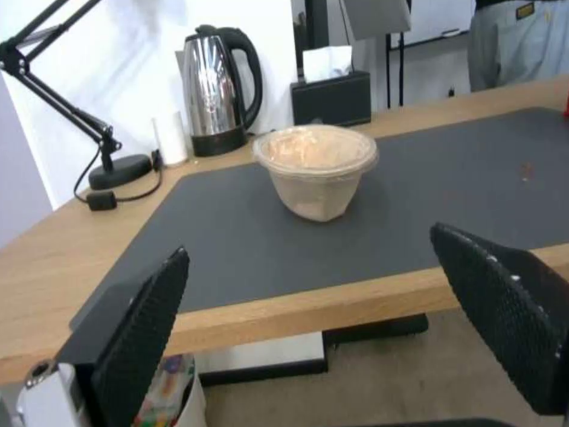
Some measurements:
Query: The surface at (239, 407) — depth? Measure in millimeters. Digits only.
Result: 1013
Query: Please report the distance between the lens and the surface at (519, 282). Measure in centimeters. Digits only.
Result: 7.9
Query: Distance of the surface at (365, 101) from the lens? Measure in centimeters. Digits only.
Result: 74.4
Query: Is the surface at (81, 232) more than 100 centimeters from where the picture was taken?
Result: no
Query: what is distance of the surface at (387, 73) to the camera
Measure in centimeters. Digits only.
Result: 245.7
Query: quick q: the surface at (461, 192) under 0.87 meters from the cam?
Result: yes
